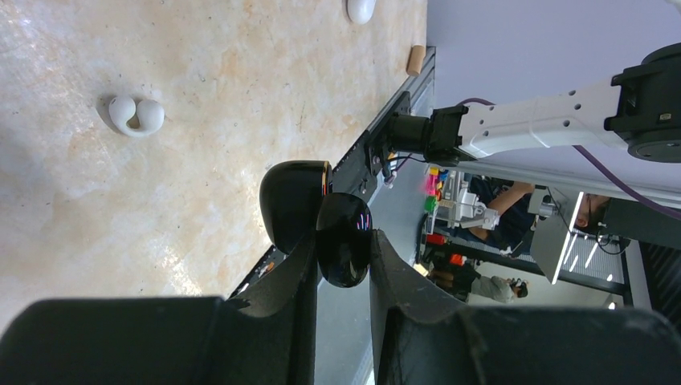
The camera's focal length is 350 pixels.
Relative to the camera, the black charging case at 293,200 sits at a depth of 140 mm.
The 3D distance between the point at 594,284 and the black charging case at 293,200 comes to 5505 mm.
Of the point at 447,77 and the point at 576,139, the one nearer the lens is the point at 576,139.
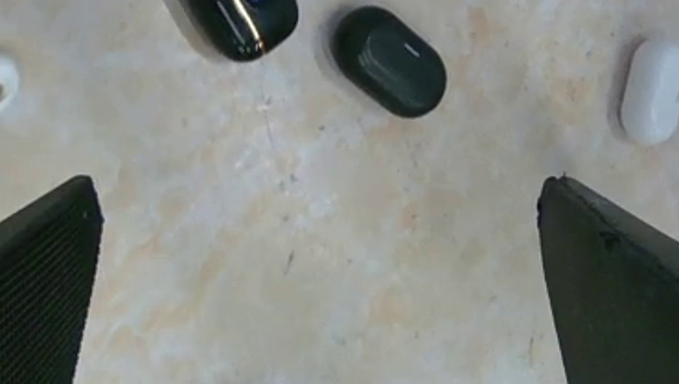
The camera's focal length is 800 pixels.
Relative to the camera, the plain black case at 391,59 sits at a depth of 379 mm.
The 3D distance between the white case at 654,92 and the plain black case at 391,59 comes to 197 mm.
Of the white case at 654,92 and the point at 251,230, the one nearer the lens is the point at 251,230.
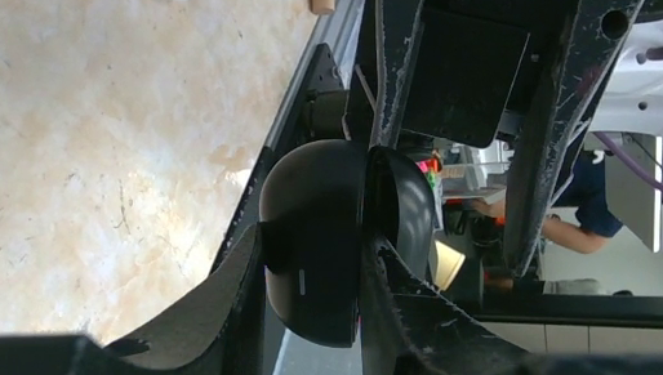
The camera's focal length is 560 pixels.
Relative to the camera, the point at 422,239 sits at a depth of 141 mm.
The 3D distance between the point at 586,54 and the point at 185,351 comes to 152 mm.
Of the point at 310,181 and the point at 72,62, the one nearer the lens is the point at 310,181.
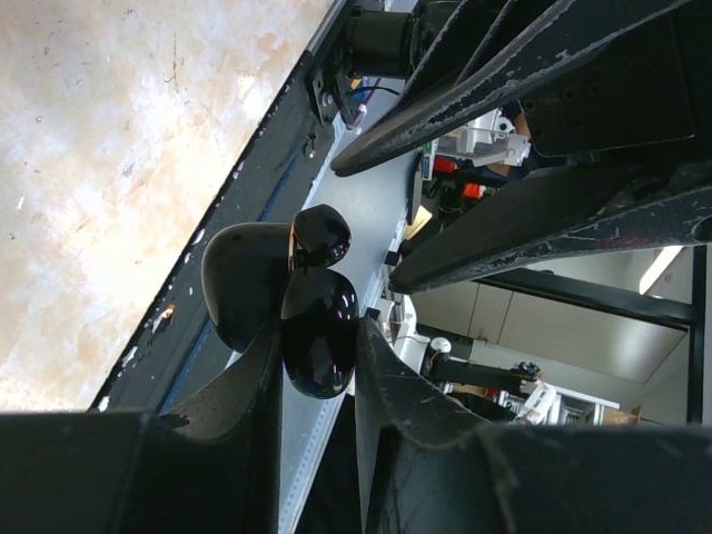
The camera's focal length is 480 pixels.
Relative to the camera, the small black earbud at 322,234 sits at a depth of 134 mm.
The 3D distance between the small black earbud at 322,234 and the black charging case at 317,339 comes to 29 mm.
